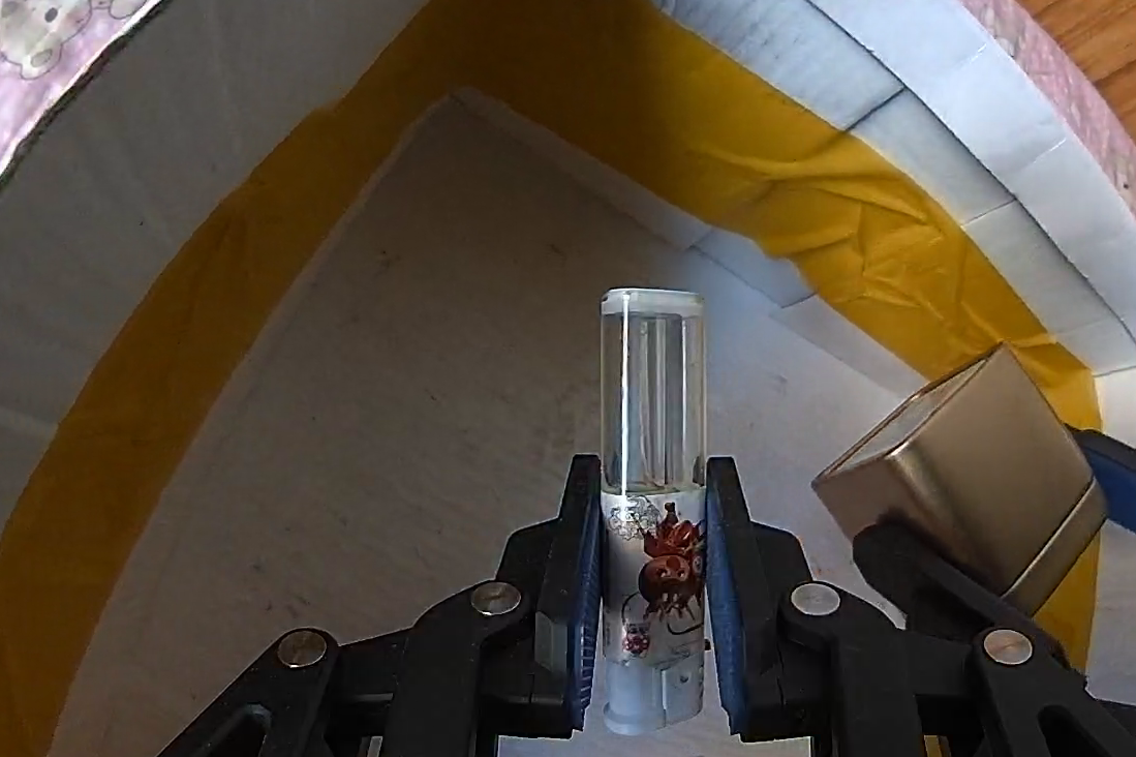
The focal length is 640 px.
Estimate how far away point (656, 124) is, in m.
0.16
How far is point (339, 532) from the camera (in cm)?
13.9
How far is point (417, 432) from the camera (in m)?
0.15
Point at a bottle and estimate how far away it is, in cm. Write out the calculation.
Position in the image: (653, 485)
Endpoints: (602, 512), (704, 511)
Size in the image = √((704 − 602)² + (512 − 511)²) = 102 px
Actual size ≈ 1.7 cm
Distance = focal length × actual size / size in the image = 640 × 1.7 / 102 = 10.7 cm
